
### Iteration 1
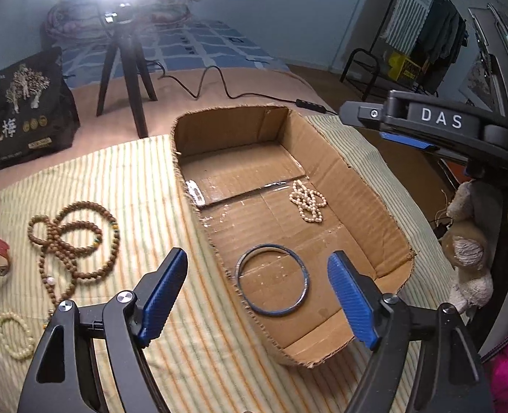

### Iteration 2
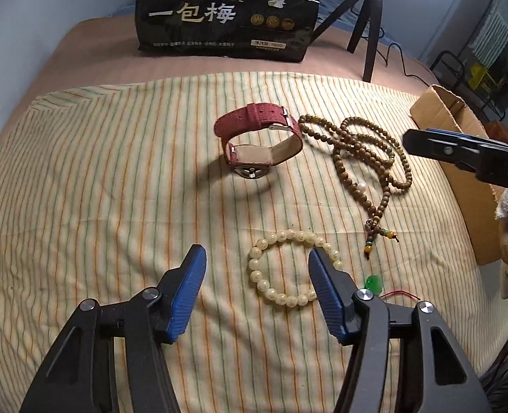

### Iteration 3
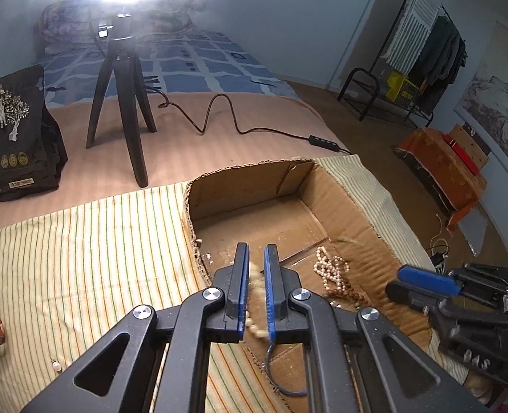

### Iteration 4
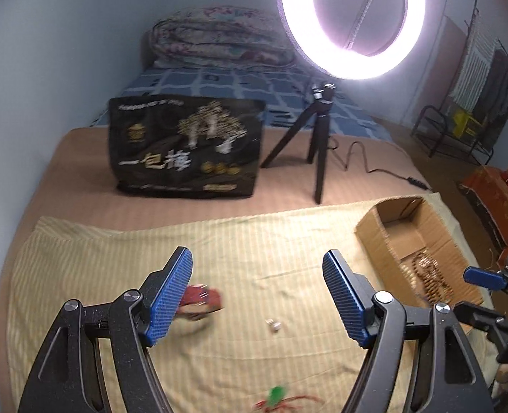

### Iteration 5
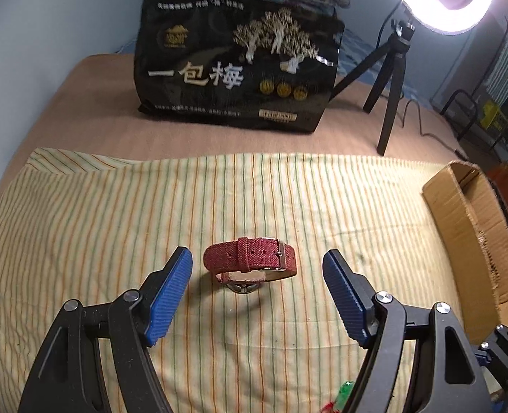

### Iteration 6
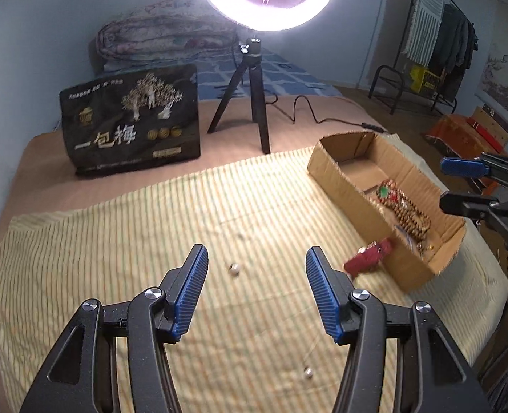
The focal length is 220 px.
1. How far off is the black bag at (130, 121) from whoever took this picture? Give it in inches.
Roughly 11.6 inches.
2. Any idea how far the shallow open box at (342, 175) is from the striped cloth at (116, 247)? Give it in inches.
Roughly 11.7 inches.
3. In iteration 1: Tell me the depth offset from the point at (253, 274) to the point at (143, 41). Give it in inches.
Roughly 15.7 inches.
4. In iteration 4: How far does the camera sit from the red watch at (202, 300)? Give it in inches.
Roughly 7.7 inches.
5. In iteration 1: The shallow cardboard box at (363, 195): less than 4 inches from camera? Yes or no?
No.
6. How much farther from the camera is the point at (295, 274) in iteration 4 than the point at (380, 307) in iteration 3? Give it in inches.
2.7 inches.
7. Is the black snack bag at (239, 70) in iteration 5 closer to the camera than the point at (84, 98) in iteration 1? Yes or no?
Yes.
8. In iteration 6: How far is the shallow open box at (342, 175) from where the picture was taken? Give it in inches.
Roughly 10.7 inches.
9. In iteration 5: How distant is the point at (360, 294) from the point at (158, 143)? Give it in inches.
Roughly 9.1 inches.
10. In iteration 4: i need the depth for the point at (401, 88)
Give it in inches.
Roughly 58.4 inches.
